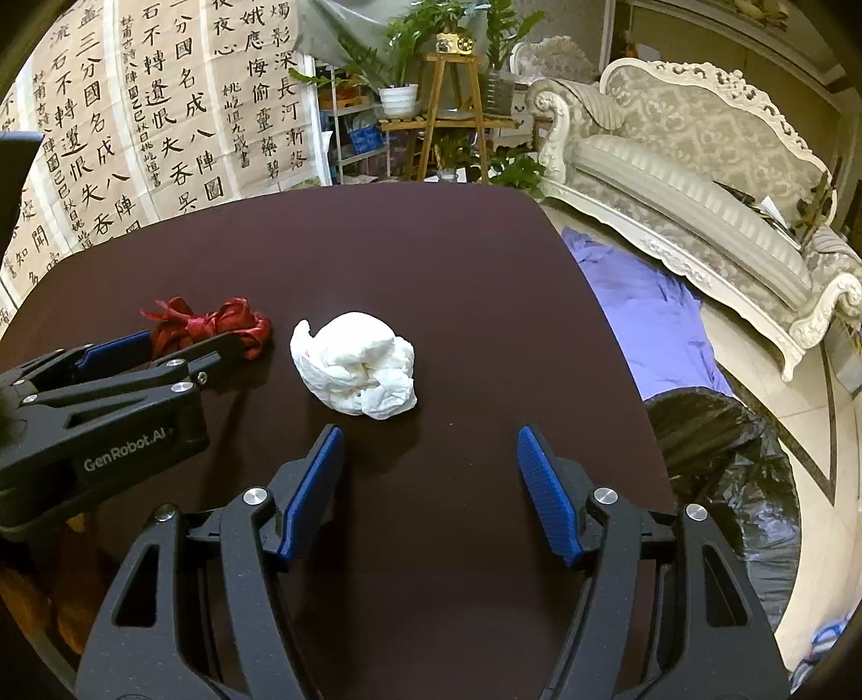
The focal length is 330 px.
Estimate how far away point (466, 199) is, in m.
0.27
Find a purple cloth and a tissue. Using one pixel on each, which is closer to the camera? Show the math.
Purple cloth: pixel (647, 313), depth ≈ 106.5 cm
Tissue: pixel (356, 372), depth ≈ 11.9 cm
Comparison: 11.9 < 106.5
Answer: tissue
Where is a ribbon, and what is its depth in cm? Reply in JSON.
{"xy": [205, 323], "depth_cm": 13.5}
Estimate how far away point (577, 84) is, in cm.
113.3
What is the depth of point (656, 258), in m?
1.29
